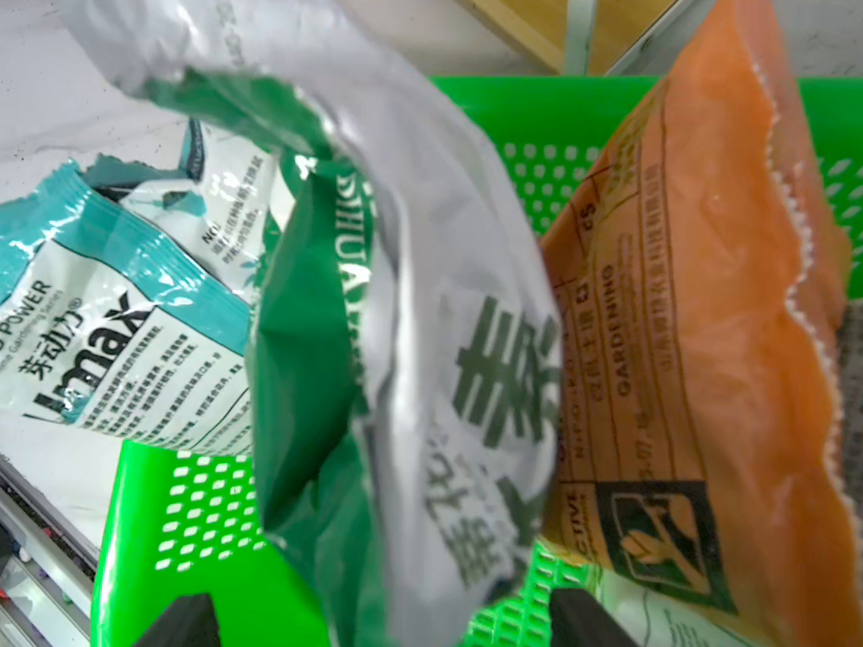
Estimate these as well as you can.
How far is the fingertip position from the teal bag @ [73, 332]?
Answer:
11.8 centimetres
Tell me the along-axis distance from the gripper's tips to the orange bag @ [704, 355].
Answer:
2.7 centimetres
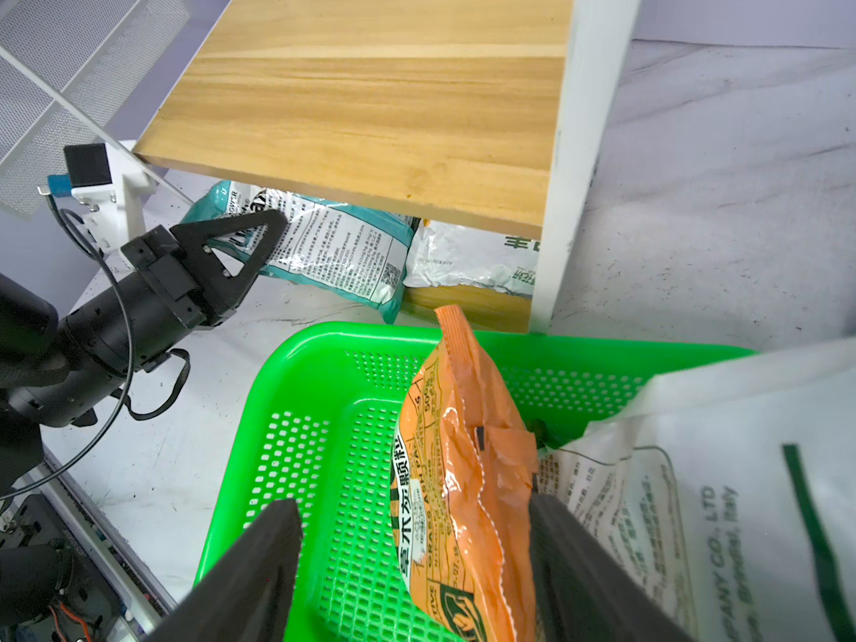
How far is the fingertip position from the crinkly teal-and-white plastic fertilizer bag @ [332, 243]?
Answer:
24.9 centimetres
